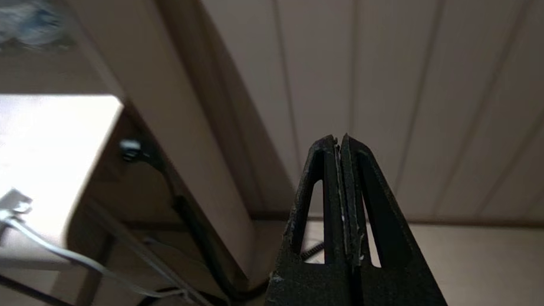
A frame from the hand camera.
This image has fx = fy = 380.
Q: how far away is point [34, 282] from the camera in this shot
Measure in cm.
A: Approx. 116.5 cm.
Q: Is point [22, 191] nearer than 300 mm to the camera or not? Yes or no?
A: No.
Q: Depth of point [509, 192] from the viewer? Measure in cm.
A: Approx. 81.6 cm.
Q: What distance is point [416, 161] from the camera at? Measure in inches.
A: Approx. 30.6 in.
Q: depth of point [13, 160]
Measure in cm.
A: Approx. 48.3 cm.
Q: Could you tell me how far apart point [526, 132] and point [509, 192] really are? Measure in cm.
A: Approx. 22.9 cm.
